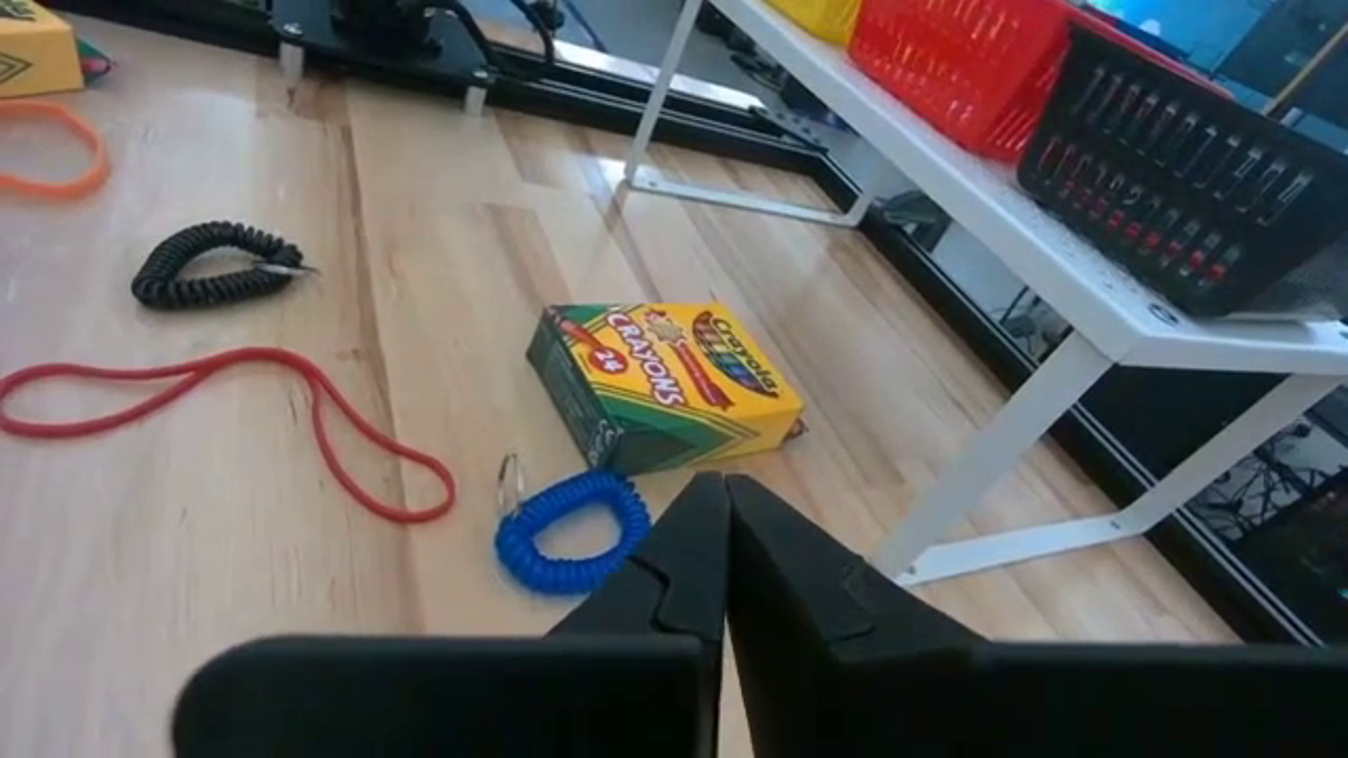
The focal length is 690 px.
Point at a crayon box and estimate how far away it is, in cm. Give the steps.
Location: (664, 380)
Opposite edges: (546, 389), (795, 389)
Apparent span = 795 - 546 = 249 px
Physical span ≈ 10.8 cm
Depth = focal length · physical span / apparent span = 690 · 10.8 / 249 = 29.9 cm
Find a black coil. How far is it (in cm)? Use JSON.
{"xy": [207, 266], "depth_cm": 25.9}
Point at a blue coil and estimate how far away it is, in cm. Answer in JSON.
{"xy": [569, 533], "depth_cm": 23.3}
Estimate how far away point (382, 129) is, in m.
0.39
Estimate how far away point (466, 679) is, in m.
0.03
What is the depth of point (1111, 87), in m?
0.22
